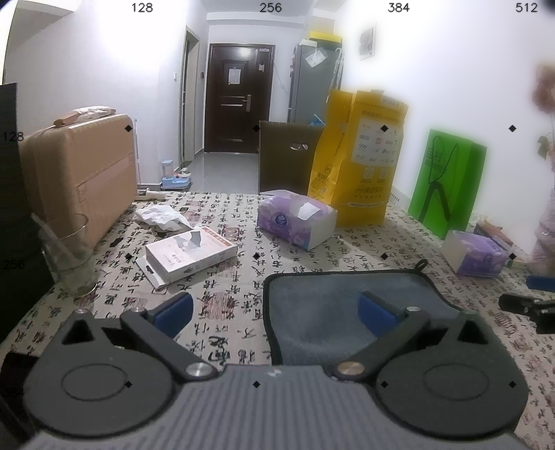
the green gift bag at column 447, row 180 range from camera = 0.547 metres
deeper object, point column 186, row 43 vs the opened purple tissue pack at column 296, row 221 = point column 186, row 43
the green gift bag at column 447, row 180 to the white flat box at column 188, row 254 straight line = 0.616 metres
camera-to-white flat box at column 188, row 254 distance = 0.390 metres
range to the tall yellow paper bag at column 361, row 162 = 0.483 metres
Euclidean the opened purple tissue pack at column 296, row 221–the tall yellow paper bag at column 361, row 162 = 0.178 metres
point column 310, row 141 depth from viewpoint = 1.171 metres
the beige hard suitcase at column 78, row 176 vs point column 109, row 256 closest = the beige hard suitcase at column 78, row 176
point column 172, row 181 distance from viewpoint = 2.531 metres
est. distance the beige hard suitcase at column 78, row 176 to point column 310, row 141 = 1.034 metres
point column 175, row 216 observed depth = 0.482 metres
